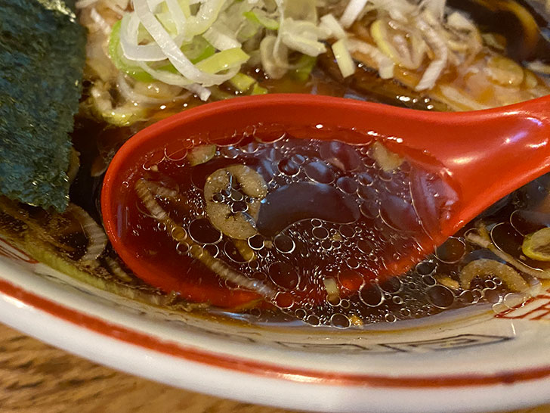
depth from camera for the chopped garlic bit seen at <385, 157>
13.4 cm
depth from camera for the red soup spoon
13.2 cm
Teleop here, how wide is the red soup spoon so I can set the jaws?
3.9 cm
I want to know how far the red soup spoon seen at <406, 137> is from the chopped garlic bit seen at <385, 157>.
0.6 cm
